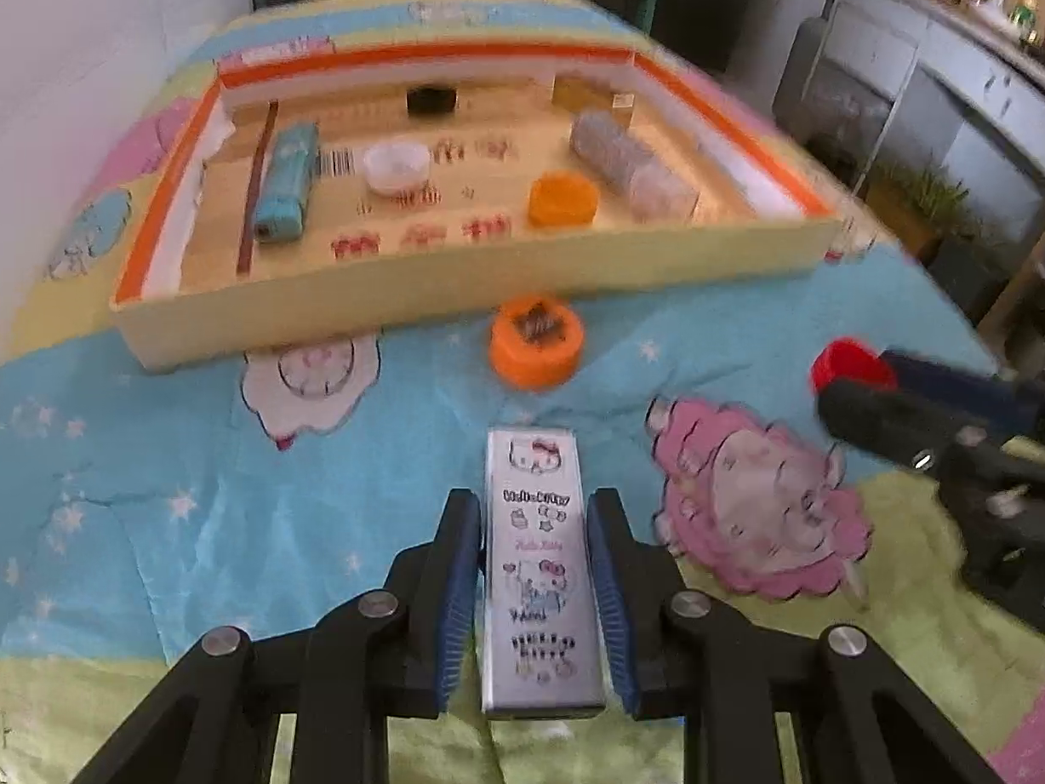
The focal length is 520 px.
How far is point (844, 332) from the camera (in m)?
0.207
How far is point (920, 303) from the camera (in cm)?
23.6
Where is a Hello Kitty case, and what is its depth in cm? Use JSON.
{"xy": [539, 640], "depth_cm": 10.2}
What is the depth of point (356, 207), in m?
0.213
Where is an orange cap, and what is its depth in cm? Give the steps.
Location: (534, 333)
Endpoints: (529, 390), (542, 297)
Size in pixels = √((542 − 529)² + (390 − 297)²) = 94 px
Real size ≈ 3.2 cm
Depth = focal length × real size ÷ size in pixels = 520 × 3.2 ÷ 94 = 17.7 cm
